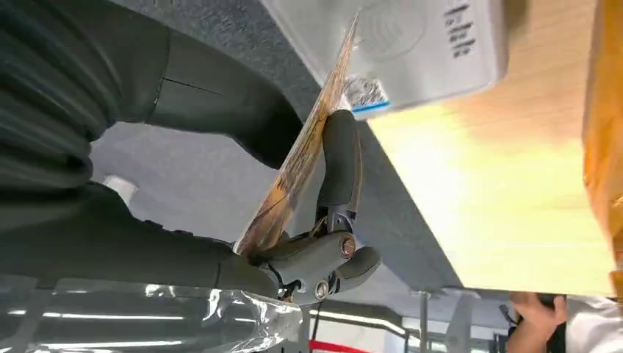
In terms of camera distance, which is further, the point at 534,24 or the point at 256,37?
the point at 256,37

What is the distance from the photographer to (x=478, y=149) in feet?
0.751

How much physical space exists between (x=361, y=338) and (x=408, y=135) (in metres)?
5.235

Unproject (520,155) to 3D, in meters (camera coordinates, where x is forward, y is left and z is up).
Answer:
(0.225, -0.149, 0.017)

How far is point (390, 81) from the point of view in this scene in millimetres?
155

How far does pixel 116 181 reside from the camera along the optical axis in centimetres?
251.5

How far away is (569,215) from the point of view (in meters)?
0.277

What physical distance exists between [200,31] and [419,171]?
1099 millimetres

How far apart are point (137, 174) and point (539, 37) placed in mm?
2689

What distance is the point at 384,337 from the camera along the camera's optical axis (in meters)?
4.770

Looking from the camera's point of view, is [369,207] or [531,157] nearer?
[531,157]

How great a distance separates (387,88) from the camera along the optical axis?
159mm

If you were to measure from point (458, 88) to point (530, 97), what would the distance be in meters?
0.065

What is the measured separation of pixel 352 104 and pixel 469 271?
15.24 inches

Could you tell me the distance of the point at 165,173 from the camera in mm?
2278

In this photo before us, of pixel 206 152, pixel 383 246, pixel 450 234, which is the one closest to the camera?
pixel 450 234

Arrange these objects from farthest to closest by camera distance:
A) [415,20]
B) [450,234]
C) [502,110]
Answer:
[450,234]
[502,110]
[415,20]

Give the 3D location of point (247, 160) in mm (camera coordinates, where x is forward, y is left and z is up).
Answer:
(1845, 375, 104)

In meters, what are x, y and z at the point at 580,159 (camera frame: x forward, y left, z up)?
(0.216, -0.184, 0.013)

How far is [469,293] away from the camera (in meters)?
3.199

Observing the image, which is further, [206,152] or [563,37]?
[206,152]

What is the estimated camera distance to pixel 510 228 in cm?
31.9

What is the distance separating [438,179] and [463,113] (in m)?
0.082
